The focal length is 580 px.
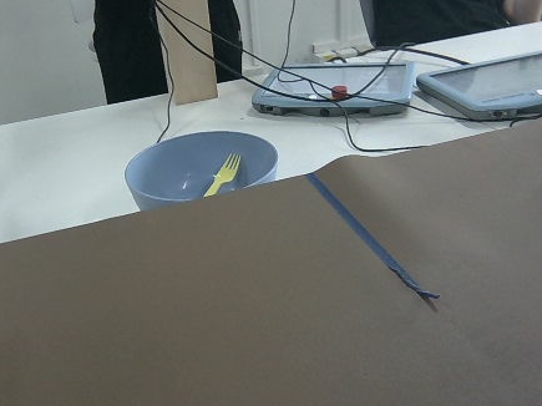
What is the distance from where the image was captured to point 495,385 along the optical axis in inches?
15.57

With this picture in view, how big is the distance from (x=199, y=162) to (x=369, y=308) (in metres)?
0.406

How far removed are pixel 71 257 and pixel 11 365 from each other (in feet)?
0.464

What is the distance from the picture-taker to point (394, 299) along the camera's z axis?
0.475 metres

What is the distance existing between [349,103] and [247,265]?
0.593 m

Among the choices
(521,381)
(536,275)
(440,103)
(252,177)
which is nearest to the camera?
(521,381)

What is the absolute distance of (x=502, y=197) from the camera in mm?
597

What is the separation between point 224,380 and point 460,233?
0.266 meters

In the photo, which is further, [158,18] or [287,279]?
[158,18]

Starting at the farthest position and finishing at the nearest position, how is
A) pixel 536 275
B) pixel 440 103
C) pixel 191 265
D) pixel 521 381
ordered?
pixel 440 103 > pixel 191 265 > pixel 536 275 > pixel 521 381

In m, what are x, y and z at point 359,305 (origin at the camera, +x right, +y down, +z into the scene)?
(0.070, 0.082, 0.470)

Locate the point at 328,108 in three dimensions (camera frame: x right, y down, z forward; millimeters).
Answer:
(103, -170, 1056)

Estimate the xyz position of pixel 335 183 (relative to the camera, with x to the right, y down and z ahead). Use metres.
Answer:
(0.070, -0.021, 0.639)

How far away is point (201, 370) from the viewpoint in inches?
16.51

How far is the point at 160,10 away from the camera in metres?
1.098

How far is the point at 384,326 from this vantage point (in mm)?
448

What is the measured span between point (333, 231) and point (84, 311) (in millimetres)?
242

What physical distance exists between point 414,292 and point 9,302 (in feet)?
1.145

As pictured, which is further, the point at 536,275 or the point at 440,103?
the point at 440,103

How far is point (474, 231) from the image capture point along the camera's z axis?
549mm

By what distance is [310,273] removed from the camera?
1.675ft

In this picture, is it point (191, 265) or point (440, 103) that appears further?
point (440, 103)

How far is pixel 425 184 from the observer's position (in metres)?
0.629
